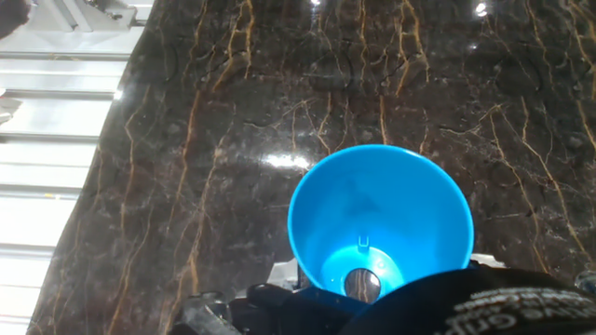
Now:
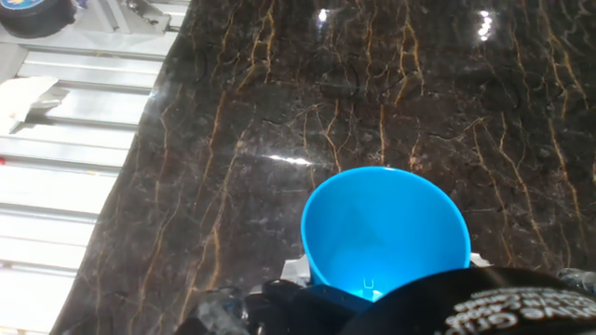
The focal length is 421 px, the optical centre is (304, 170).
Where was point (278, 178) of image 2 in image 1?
[265, 191]
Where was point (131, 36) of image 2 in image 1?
[92, 34]
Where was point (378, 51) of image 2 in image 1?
[374, 34]
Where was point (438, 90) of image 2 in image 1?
[446, 75]
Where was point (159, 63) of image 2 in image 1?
[124, 63]
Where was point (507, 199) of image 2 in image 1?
[536, 201]
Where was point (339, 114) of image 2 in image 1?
[332, 110]
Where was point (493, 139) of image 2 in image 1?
[513, 128]
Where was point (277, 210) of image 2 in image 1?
[266, 231]
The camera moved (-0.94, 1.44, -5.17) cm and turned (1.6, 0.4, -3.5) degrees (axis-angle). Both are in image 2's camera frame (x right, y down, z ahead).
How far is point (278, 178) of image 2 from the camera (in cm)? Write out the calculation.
Same point in image 1: (265, 191)
Lens distortion: small
With the camera's turn undone = (265, 191) rotated by (-1.6, -0.4, 3.5) degrees = (260, 200)
Shift in y = 200 − 178 = 22 px
Pixels from centre = 200 − 170 = 30 px
Depth = (focal length × move down − pixels from centre × move ahead) ÷ shift = (421 × 1.44 − 30 × (-5.17)) ÷ 22 = (606.24 − (-155.1)) ÷ 22 = 761.34 ÷ 22 = 34.6 cm
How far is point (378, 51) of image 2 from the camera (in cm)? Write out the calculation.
Same point in image 1: (374, 34)
Lens distortion: small
With the camera's turn undone = (374, 34) rotated by (-1.6, -0.4, 3.5) degrees = (378, 51)
Shift in x = 378 − 378 = 0 px, too small to triangulate
Estimated depth ≈ 42.3 cm
